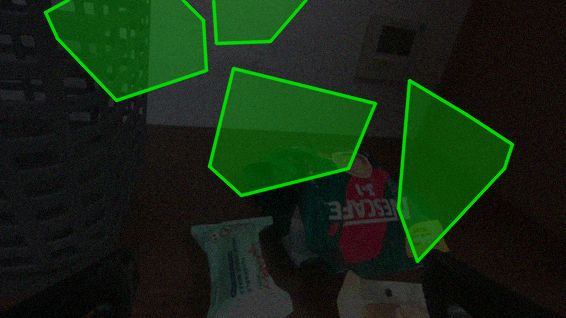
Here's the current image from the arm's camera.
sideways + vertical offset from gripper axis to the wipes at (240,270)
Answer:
Go 3.4 cm to the left and 11.9 cm down.
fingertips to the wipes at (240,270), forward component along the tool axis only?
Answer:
Around 11.1 cm to go.
